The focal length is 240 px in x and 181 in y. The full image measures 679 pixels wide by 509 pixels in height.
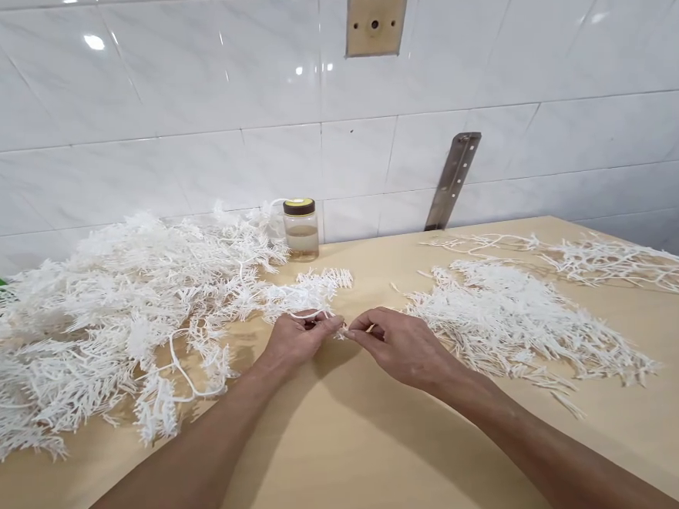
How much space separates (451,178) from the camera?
0.62 m

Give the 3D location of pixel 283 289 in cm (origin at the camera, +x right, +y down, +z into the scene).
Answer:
(-8.6, 7.1, 36.7)

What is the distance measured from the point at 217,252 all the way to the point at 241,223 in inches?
4.09

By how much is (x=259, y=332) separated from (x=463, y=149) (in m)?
0.63

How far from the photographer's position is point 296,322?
0.33 m

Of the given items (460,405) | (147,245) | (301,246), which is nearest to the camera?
(460,405)

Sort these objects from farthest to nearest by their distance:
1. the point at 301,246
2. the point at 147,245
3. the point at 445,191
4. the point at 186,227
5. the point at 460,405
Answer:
the point at 445,191 > the point at 301,246 > the point at 186,227 > the point at 147,245 > the point at 460,405

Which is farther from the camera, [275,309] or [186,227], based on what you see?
[186,227]

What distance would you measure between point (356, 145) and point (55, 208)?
634 millimetres

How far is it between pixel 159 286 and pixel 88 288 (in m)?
0.09

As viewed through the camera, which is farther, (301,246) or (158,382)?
(301,246)

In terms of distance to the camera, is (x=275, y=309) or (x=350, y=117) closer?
(x=275, y=309)

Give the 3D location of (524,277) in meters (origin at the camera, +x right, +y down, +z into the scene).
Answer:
(0.331, 0.055, 0.532)

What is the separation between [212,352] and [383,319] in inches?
9.13

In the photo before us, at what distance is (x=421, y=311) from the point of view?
0.44 meters

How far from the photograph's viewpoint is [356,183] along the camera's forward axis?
56.8 centimetres

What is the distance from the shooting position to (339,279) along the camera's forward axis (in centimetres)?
50.9

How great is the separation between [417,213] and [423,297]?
318 millimetres

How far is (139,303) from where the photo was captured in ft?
0.99

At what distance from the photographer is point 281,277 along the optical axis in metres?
0.51

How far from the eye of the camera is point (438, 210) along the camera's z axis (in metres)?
0.69

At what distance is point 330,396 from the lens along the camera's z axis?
31.8 cm

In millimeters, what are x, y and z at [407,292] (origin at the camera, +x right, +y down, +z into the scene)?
(121, 93, 494)
